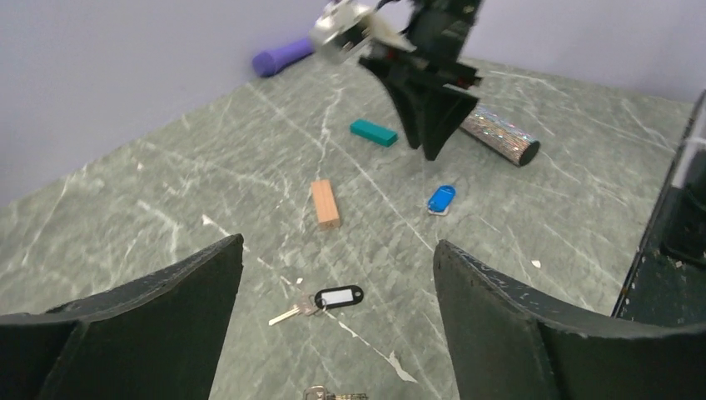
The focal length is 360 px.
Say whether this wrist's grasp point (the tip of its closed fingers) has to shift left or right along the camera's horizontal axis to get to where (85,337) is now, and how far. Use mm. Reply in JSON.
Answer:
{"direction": "left", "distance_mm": 41}

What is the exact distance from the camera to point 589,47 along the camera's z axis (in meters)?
0.618

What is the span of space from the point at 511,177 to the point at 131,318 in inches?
18.33

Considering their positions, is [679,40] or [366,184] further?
[679,40]

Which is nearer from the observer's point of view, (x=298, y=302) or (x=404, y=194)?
(x=298, y=302)

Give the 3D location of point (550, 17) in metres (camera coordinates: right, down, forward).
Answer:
(0.352, -0.327, 0.630)

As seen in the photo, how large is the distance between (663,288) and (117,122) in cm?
76.4

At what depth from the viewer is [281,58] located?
75.3 centimetres

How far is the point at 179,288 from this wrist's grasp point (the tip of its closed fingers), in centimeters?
6.7

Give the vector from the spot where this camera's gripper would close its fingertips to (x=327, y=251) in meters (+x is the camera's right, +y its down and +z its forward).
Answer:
(-0.021, 0.037, 0.254)

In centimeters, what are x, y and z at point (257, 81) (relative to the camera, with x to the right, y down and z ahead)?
(-19.6, -25.1, 74.4)

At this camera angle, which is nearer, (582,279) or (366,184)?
(582,279)

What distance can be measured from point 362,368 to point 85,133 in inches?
22.32

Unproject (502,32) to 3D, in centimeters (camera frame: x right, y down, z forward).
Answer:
(29.5, -33.2, 69.9)

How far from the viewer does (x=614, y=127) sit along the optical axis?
518mm

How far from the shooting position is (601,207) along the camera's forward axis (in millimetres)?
412

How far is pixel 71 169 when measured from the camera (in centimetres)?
57.1

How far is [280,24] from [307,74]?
0.126 m

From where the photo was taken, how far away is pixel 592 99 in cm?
58.0

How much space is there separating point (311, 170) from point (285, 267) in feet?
0.550

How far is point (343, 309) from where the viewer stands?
35.0 cm

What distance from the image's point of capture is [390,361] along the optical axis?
1.016 ft

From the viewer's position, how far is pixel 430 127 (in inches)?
14.21

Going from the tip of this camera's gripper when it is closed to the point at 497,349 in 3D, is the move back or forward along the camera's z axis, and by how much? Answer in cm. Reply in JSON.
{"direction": "back", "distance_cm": 6.5}

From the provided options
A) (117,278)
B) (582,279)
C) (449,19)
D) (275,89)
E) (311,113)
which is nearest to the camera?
(449,19)

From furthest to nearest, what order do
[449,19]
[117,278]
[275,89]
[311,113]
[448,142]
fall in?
[275,89], [311,113], [448,142], [117,278], [449,19]

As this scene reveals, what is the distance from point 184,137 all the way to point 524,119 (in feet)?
1.826
